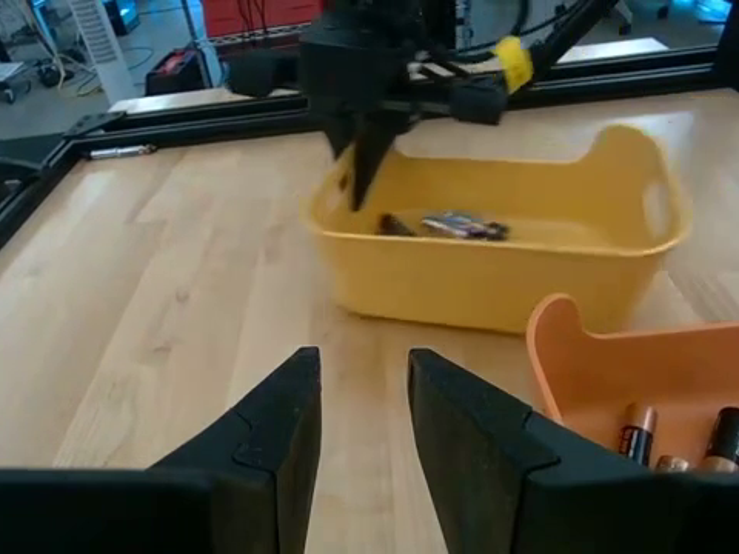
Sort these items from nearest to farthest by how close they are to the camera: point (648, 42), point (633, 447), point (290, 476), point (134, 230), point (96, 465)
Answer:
point (290, 476) → point (633, 447) → point (96, 465) → point (134, 230) → point (648, 42)

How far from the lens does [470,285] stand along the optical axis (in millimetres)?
281

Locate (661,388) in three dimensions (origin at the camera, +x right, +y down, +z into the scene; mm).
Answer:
(142, 55, 255)

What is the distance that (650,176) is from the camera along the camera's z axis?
1.014 feet

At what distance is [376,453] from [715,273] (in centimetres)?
25.1

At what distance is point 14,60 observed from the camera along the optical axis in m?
3.631

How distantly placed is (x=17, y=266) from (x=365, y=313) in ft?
1.041

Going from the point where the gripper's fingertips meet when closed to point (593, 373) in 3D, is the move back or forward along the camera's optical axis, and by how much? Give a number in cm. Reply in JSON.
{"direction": "forward", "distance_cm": 13.7}

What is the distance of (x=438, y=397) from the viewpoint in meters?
0.087

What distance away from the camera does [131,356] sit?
0.319 metres

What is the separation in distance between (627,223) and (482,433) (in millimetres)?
317

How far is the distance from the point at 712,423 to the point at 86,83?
4.251 meters

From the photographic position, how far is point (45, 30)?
3522 millimetres

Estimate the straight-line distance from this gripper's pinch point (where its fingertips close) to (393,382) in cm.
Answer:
18.5

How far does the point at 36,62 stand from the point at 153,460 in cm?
448.1

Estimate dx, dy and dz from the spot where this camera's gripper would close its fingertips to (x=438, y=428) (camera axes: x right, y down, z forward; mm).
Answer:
(11, 6, -23)

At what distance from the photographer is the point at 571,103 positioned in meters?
0.549

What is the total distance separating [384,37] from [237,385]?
21.8cm

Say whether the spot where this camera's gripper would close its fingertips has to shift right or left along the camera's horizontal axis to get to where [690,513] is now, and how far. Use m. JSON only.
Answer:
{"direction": "right", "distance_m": 0.023}

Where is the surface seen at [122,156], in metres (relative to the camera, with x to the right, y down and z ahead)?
(-0.288, -0.141, 0.557)

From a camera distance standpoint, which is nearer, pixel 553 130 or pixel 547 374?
pixel 547 374

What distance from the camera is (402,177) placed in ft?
1.269

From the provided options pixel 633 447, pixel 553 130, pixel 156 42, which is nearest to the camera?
pixel 633 447

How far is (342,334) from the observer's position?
32.1 cm

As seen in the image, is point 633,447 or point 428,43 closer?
point 633,447

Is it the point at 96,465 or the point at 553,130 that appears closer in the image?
the point at 96,465

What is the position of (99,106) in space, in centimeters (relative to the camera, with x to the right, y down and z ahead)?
(-177.1, -111.5, 312.0)
